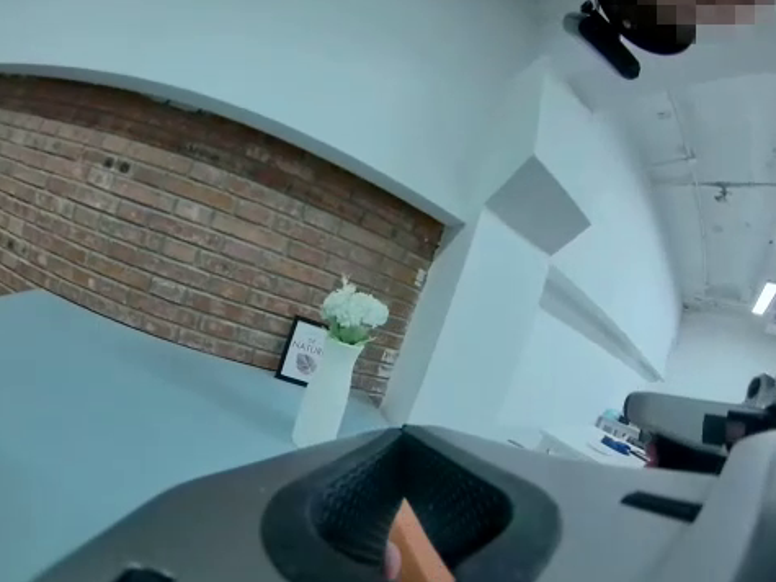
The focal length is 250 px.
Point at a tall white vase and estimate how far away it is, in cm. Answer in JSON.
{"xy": [324, 404], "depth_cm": 45.6}
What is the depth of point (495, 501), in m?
0.06
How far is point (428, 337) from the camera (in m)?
0.79
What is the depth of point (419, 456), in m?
0.09
